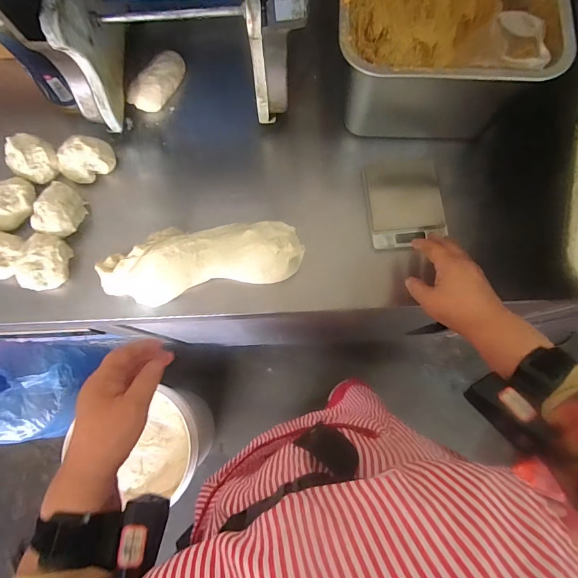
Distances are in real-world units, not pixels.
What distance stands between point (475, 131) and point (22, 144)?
2.115 feet

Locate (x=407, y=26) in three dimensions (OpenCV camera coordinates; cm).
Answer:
(16.8, -37.1, 52.5)

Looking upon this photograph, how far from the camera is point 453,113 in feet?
1.687

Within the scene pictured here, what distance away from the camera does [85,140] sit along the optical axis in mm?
516

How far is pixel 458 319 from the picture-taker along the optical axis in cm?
38.4

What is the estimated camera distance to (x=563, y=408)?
30.6 cm

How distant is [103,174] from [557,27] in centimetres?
60.8

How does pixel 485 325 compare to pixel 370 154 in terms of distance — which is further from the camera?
pixel 370 154

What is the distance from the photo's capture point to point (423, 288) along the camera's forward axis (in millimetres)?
415

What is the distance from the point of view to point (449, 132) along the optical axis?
1.758ft

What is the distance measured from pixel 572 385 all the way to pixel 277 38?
0.460m

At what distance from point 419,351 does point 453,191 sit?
0.721m

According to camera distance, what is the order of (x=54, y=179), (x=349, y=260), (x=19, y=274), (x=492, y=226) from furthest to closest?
(x=349, y=260), (x=492, y=226), (x=54, y=179), (x=19, y=274)

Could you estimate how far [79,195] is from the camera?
0.535m

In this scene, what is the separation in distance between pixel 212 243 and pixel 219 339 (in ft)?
1.660

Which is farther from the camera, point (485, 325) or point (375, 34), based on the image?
point (375, 34)

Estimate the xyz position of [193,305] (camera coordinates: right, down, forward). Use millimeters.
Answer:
(-201, 35, 778)

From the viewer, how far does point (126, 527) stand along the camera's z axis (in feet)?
0.988

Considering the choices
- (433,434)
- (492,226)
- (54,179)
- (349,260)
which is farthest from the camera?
(433,434)

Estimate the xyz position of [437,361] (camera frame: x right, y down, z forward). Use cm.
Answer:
(47.0, 23.0, 117.8)

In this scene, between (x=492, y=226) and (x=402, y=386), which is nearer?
(x=492, y=226)

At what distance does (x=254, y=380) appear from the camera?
124.5 cm

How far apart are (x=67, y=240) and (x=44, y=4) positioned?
26.9 centimetres
